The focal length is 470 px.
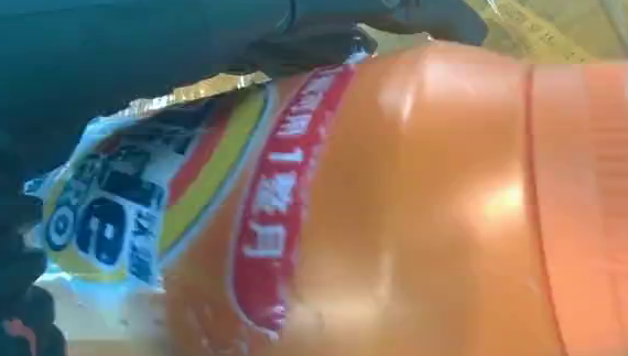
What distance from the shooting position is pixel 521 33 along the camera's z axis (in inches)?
6.48

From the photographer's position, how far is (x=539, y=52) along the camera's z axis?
15.6 cm

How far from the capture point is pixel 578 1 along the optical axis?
158 mm

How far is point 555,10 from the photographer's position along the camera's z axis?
0.161 metres
